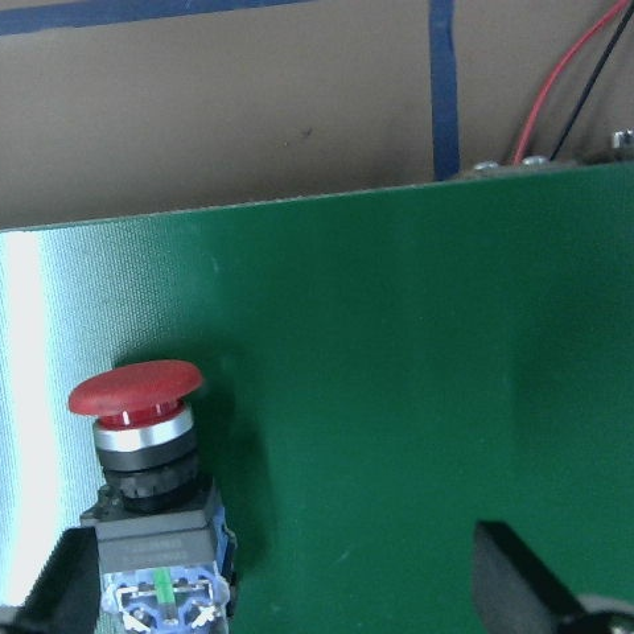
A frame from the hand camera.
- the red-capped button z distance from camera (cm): 17.3
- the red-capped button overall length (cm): 3.9
